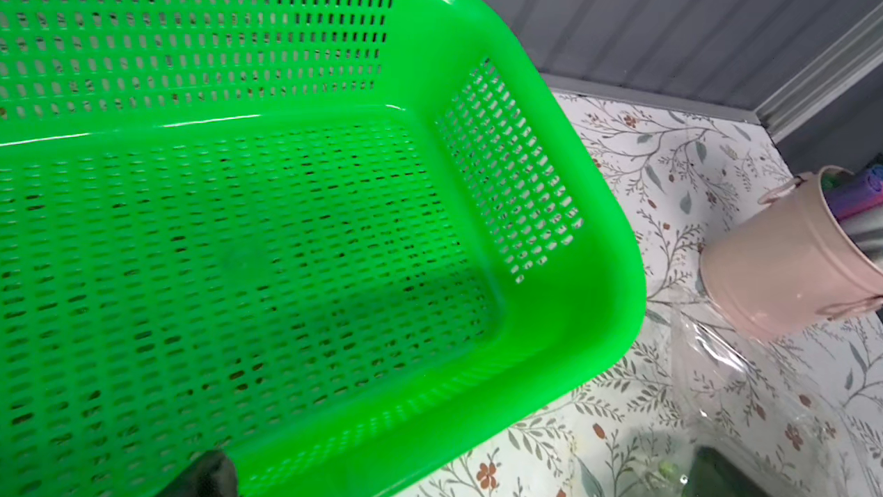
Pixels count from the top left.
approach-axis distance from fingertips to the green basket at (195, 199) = 187mm
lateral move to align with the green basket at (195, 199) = left: 154mm
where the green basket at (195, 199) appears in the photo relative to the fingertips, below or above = above
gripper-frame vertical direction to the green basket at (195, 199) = down
